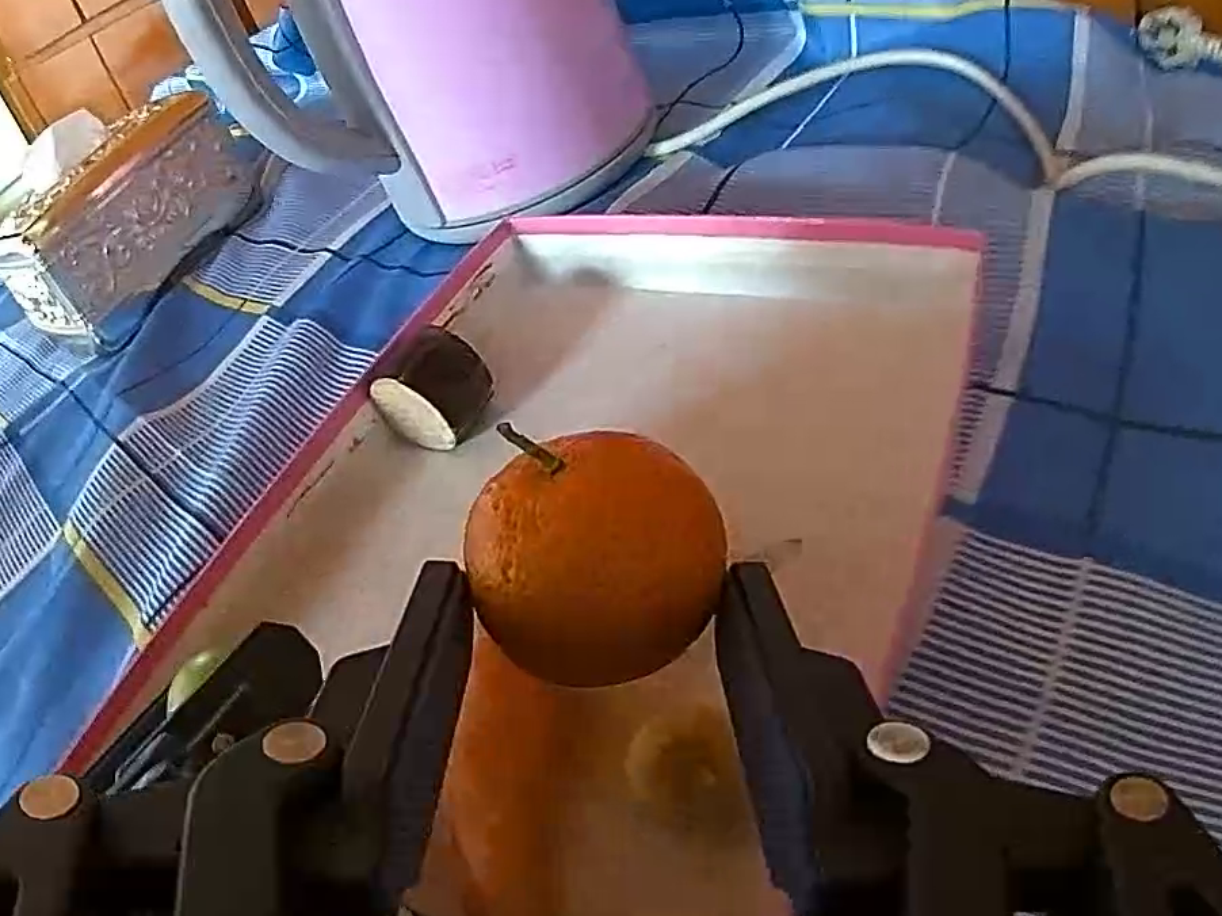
Query: Imagine walking toward the camera from a point far beyond both objects along its line of sight. Which would you reach first, the carrot or the orange fruit at pixel column 595, row 561? Answer in JSON.
Result: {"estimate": "the carrot"}
Query: Dragging both straight at the camera, does the carrot reach it before the orange fruit at pixel column 595, row 561? Answer in JSON.
Result: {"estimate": "no"}
